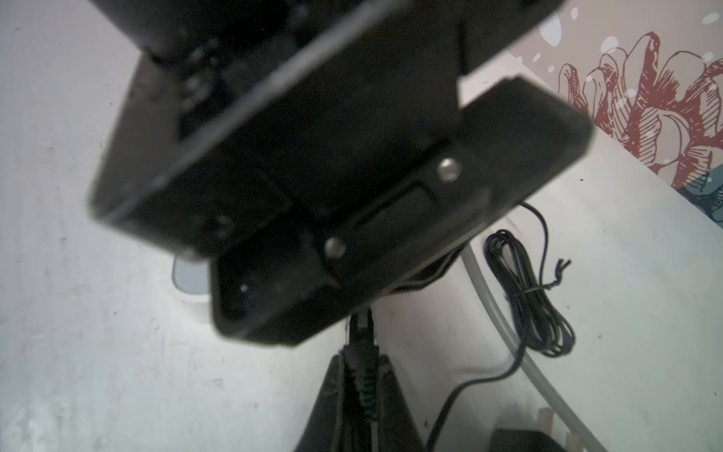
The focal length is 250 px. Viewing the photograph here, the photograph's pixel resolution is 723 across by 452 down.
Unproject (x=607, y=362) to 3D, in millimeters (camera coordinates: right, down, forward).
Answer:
(137, 72, 140)

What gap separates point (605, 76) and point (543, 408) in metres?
0.458

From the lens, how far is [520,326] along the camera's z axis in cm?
13.3

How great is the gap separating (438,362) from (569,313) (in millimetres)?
98

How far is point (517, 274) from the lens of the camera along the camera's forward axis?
0.144m

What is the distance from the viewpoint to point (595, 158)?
0.286 metres

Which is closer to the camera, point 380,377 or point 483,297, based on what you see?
point 380,377

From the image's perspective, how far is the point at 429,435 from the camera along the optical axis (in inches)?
3.80

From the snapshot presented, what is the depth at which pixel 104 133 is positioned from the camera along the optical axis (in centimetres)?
12.7

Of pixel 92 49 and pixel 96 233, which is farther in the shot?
pixel 92 49

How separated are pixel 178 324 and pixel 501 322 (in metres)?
0.146

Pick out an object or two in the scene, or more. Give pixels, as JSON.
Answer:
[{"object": "black ribbed plug", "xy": [362, 333]}]

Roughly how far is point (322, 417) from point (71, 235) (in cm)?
11.7

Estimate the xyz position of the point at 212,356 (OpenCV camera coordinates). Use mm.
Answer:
(-53, 45, 91)

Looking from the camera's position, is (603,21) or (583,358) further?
(603,21)

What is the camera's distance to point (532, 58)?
426 millimetres

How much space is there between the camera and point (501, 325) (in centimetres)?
13.1

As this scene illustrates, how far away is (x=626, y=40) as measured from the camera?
0.339 meters
